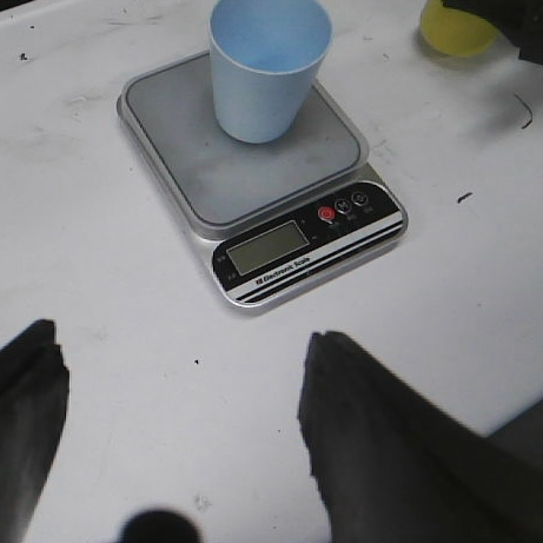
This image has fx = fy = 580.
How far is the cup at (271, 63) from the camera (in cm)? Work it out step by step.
Real size ≈ 6.6 cm
Edge pixels: (211, 63), (319, 63)
Size in the image = 319 − 211 = 108 px
Distance = focal length × real size ÷ size in the image = 580 × 6.6 ÷ 108 = 35.4 cm
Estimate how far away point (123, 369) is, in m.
0.370
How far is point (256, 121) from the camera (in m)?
0.384
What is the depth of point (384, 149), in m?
0.461
